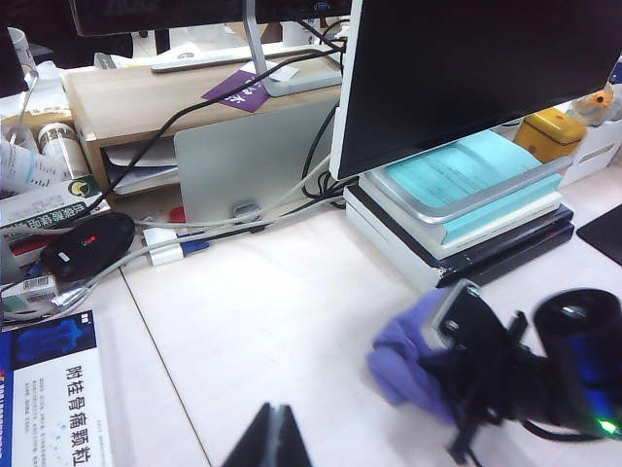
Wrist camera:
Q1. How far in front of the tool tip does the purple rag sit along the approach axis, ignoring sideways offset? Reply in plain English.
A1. That'd be 264 millimetres.

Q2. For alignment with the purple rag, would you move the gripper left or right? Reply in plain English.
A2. The answer is right.

